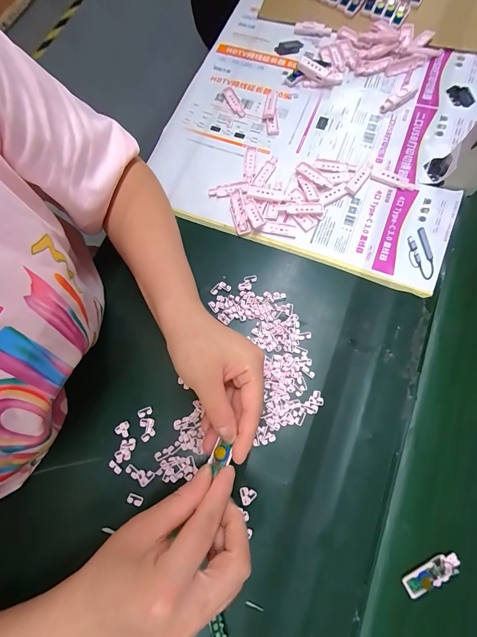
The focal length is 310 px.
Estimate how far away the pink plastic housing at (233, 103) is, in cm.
43.7
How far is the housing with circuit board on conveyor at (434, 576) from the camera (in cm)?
28.0
